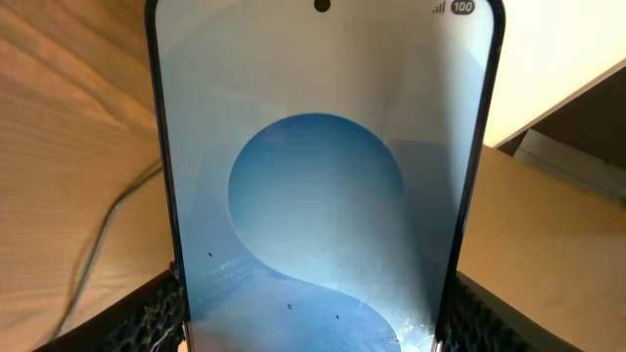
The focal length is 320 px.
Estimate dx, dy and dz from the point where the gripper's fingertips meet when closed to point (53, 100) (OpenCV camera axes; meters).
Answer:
(-0.163, -0.082, 0.101)

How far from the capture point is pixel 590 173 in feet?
2.46

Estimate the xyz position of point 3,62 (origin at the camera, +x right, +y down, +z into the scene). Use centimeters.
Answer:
(-16.5, -6.1, 16.6)

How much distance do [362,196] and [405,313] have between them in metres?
0.04

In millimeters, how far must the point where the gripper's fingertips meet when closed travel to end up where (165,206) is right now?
311

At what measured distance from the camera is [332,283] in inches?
3.36

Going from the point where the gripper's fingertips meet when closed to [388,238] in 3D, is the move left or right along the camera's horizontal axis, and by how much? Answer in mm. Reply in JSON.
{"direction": "right", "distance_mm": 19}

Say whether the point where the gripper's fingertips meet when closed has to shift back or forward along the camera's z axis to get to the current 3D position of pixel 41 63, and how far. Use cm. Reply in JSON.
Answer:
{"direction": "forward", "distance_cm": 8.5}

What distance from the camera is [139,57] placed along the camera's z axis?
0.763ft

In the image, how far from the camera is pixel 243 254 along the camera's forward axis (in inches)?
3.28

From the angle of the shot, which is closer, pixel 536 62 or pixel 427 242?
pixel 427 242

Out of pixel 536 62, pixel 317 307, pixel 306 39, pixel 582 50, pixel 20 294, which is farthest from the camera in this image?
pixel 536 62

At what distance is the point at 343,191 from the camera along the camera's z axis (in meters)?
0.08

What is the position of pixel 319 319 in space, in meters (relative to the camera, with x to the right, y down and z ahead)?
(0.001, 0.040, 0.089)

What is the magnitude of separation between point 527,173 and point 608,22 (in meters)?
0.48

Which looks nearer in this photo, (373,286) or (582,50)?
(373,286)

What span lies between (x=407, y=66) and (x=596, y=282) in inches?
34.61

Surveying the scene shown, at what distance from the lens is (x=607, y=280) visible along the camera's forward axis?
26.37 inches

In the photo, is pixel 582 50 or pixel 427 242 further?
pixel 582 50

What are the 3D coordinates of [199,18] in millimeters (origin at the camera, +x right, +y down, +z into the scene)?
(-24, -33, 65)

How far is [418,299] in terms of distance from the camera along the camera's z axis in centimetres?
8.5

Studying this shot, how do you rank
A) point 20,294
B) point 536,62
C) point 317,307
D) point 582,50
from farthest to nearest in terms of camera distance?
point 536,62 > point 582,50 > point 20,294 > point 317,307

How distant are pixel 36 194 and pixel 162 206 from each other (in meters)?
0.14

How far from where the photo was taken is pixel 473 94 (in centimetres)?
6.7

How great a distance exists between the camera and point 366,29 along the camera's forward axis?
0.06 meters

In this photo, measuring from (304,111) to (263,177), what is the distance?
1.9cm

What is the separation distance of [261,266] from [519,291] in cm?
81.6
